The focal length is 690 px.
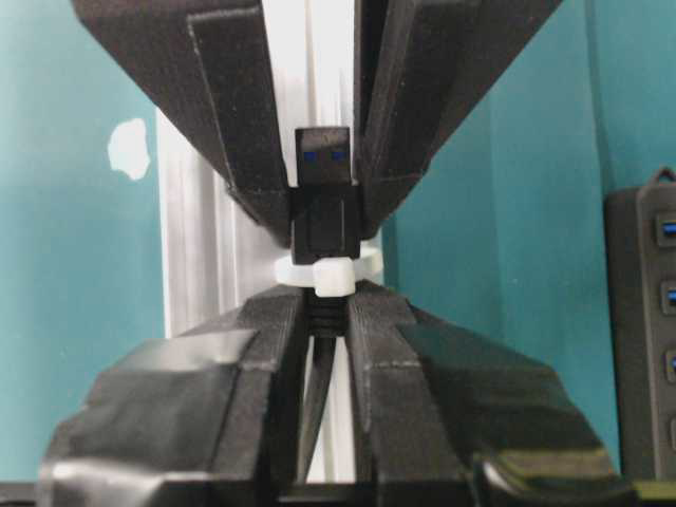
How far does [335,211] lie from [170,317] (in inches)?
2.75

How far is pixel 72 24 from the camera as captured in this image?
21.0 centimetres

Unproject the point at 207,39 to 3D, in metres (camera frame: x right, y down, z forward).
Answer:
(-0.015, -0.027, 0.082)

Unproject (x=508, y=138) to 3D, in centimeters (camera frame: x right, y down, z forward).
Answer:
(5.8, -4.1, 22.7)

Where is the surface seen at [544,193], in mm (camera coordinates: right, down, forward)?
(70, -23, 228)

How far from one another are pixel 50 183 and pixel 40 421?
0.071 meters

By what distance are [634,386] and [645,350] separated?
0.013 meters

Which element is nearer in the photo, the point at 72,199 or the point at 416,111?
the point at 416,111

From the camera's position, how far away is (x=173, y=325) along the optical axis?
0.194 metres

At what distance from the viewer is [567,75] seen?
0.758 feet

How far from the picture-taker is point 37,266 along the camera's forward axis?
0.205 metres

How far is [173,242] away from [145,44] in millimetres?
120

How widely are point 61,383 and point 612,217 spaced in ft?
0.598

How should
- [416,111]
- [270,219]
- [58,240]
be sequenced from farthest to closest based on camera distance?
[58,240], [270,219], [416,111]

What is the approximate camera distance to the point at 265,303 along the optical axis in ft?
0.398

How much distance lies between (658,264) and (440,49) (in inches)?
6.08

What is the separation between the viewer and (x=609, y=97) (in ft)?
0.770

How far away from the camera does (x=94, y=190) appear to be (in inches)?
8.20

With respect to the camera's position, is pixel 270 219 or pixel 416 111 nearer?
pixel 416 111

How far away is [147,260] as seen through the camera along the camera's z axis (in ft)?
0.687

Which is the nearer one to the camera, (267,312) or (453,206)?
(267,312)

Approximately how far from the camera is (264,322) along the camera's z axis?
109 mm

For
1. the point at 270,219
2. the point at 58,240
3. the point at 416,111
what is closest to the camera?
the point at 416,111
